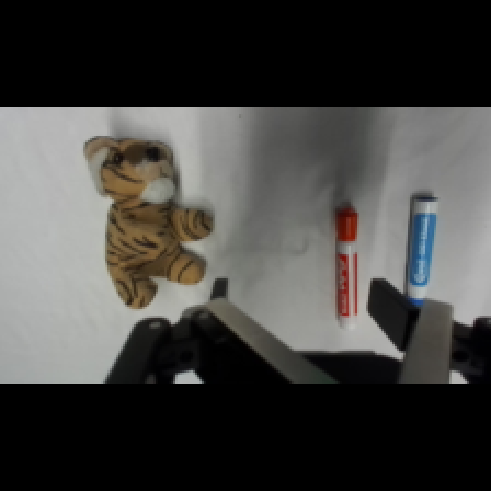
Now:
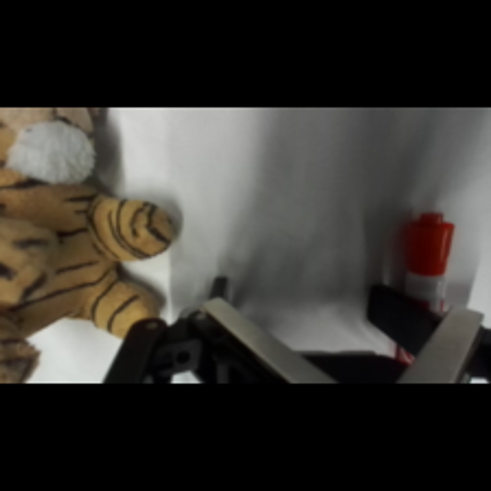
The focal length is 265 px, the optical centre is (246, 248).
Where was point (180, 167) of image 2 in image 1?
[214, 189]
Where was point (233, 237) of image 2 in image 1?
[244, 226]
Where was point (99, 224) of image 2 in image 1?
[175, 222]
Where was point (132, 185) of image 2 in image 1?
[187, 199]
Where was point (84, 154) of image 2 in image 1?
[171, 189]
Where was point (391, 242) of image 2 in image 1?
[330, 225]
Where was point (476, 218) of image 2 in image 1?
[374, 210]
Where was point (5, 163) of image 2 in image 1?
[138, 196]
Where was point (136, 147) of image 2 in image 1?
[189, 179]
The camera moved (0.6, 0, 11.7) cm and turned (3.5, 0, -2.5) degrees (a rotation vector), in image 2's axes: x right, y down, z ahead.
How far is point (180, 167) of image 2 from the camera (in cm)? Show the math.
In image 1: (214, 189)
Lens distortion: small
Without the rotation = (214, 189) rotated by (-3.5, 0, 2.5) degrees = (217, 204)
Disparity in x = 217 - 180 = 37 px
Pixels from centre = 217 - 246 = -29 px
Depth = (focal length × move right - pixels from centre × move ahead) / disparity = (265 × 0.6 - (-29) × 11.7) / 37 = (159 - (-339.3)) / 37 = 498.3 / 37 = 13.5 cm
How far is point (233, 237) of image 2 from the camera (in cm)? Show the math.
In image 1: (244, 226)
Lens distortion: small
Without the rotation = (244, 226) rotated by (-3.5, 0, 2.5) degrees = (245, 242)
Disparity in x = 245 - 233 = 12 px
Pixels from centre = 245 - 246 = -1 px
Depth = (focal length × move right - pixels from centre × move ahead) / disparity = (265 × 0.6 - (-1) × 11.7) / 12 = (159 - (-11.7)) / 12 = 170.7 / 12 = 14.2 cm
